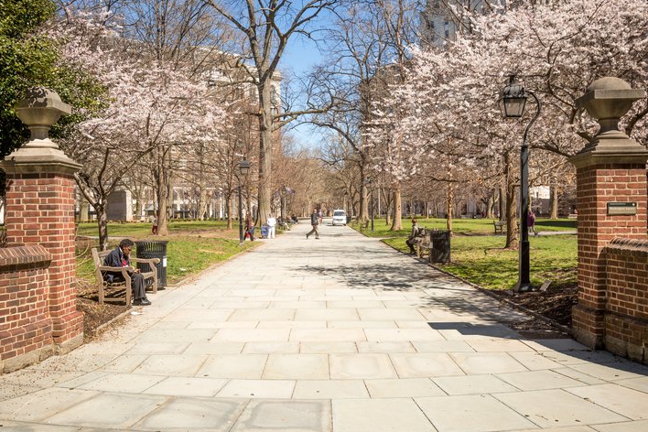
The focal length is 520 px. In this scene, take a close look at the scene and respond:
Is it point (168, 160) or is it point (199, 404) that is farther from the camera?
point (168, 160)

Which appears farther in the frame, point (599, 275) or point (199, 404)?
point (599, 275)

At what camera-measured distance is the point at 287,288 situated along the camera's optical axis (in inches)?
465

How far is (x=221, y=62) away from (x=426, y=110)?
57.8ft

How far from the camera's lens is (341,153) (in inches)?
2267

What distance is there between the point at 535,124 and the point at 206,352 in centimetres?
1169

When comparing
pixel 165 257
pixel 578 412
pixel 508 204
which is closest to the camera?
pixel 578 412

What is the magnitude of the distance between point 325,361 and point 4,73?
722 centimetres

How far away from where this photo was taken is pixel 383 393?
5023 millimetres

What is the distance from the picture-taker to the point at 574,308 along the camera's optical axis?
7160 mm

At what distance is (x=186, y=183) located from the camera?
61365mm

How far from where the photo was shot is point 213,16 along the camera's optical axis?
31.6 m

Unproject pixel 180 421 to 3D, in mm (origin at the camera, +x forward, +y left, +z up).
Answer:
(4297, 1189, -1707)

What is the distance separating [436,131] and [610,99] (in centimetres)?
1129

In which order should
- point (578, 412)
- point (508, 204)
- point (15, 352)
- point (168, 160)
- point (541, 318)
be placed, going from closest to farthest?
point (578, 412) → point (15, 352) → point (541, 318) → point (508, 204) → point (168, 160)

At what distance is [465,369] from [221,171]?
3221 centimetres

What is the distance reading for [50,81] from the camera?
386 inches

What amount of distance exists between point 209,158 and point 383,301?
104 feet

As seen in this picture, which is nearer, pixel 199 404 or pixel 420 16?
pixel 199 404

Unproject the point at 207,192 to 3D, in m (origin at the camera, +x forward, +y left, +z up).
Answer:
(63.29, 14.26, 2.85)

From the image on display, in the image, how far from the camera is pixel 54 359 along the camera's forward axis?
6.21 metres

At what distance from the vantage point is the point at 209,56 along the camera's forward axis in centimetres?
3226

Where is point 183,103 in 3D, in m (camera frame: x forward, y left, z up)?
(21.23, 5.76, 4.60)
